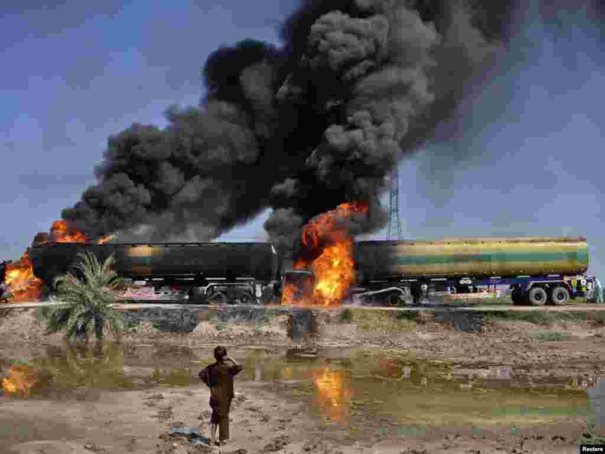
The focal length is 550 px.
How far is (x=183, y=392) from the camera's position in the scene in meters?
13.8

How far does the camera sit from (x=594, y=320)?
2484 centimetres

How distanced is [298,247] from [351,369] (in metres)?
15.5

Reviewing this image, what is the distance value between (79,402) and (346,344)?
13.2m

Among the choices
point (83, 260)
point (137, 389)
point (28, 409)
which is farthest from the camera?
point (83, 260)

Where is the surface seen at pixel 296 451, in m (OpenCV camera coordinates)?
(-0.10, 3.73, 9.09)

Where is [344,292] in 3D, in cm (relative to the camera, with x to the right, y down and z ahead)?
(237, 366, 3064)

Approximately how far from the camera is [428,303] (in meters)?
32.9

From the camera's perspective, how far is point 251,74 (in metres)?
44.6

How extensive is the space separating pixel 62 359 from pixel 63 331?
12.8 feet

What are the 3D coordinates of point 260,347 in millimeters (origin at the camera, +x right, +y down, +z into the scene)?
(-1746, 4993, 22562)

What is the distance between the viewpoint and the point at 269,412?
471 inches

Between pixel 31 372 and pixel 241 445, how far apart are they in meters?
10.0

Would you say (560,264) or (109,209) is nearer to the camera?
(560,264)

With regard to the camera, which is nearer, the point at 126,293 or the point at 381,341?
the point at 381,341

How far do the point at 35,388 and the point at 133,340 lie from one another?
9516mm

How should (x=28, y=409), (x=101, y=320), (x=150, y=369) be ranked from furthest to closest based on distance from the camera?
(x=101, y=320) → (x=150, y=369) → (x=28, y=409)

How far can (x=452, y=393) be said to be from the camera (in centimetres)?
1412

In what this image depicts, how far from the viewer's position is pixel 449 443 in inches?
377

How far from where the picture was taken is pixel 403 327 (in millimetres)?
24578

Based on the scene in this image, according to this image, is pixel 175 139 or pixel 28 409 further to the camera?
pixel 175 139

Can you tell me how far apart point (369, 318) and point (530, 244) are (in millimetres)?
12243

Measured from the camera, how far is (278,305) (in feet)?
98.1
